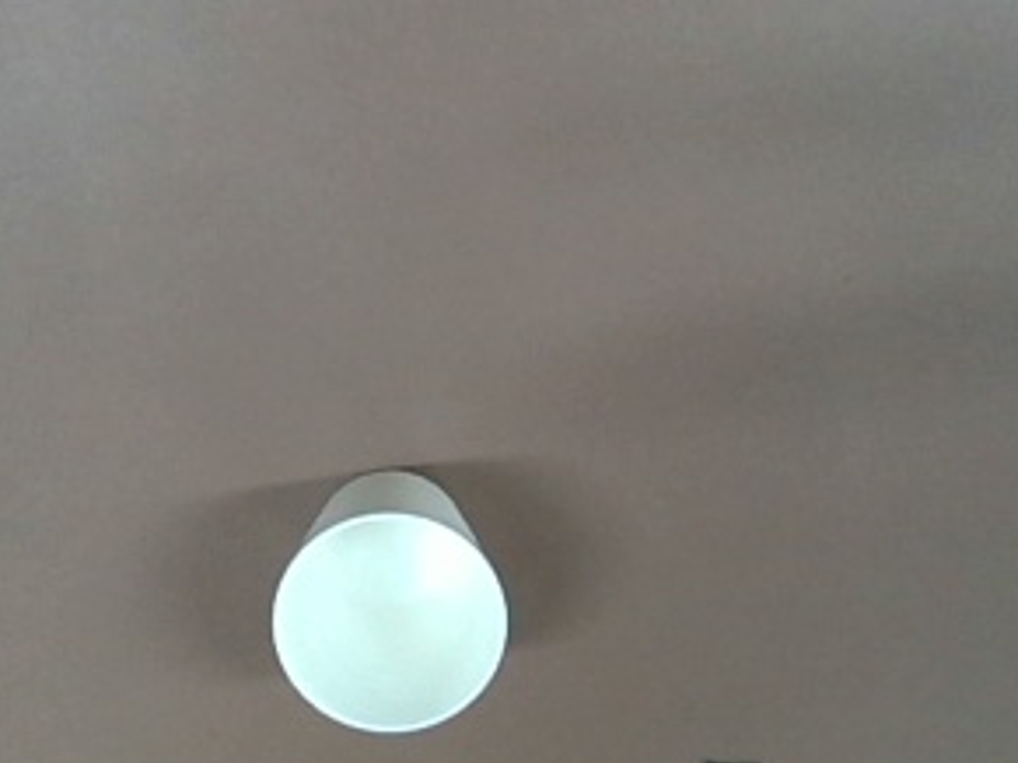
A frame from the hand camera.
<question>Give me the width of the white cup, please. (in centimeters)</question>
<answer>about 7.7 centimetres</answer>
